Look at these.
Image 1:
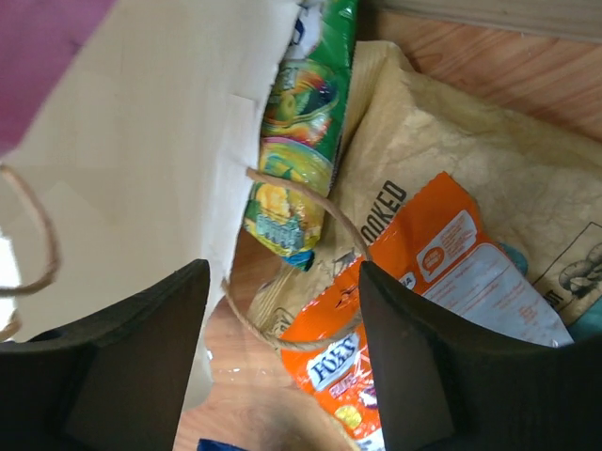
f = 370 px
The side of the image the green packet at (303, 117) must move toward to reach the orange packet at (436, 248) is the right.
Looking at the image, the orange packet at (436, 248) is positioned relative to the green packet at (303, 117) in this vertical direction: down.
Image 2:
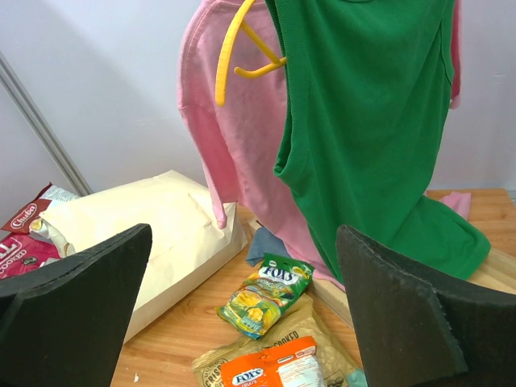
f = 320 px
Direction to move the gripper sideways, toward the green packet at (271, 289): right.
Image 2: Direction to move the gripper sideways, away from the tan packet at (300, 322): left.
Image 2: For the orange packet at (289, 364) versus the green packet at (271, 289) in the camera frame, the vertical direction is down.
